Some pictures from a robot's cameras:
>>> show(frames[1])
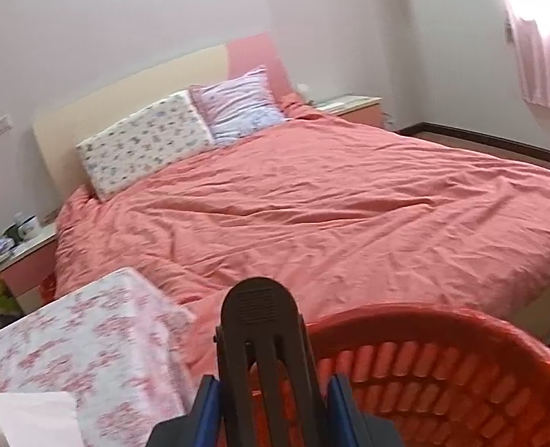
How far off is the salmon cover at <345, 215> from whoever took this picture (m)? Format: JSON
{"estimate_m": 1.1}
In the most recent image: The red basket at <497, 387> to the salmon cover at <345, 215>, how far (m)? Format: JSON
{"estimate_m": 0.8}
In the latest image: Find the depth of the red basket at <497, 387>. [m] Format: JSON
{"estimate_m": 0.3}
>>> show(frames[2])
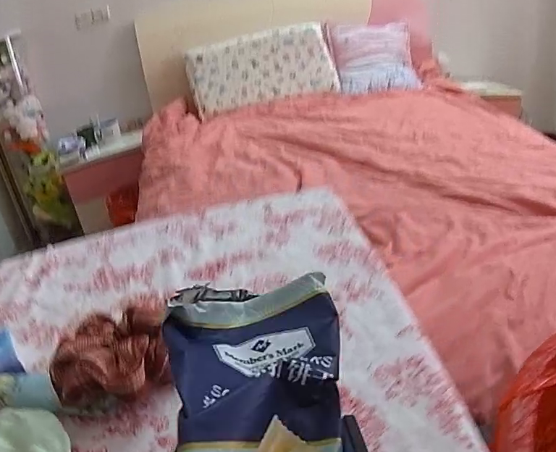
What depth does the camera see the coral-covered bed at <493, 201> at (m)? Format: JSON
{"estimate_m": 1.0}
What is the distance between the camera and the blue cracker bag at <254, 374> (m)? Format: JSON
{"estimate_m": 0.1}
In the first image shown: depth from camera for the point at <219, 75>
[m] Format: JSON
{"estimate_m": 2.3}
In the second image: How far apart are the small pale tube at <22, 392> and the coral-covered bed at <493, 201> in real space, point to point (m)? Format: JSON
{"estimate_m": 1.0}
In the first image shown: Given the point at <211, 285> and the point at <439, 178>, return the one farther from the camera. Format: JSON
{"estimate": "point at <439, 178>"}
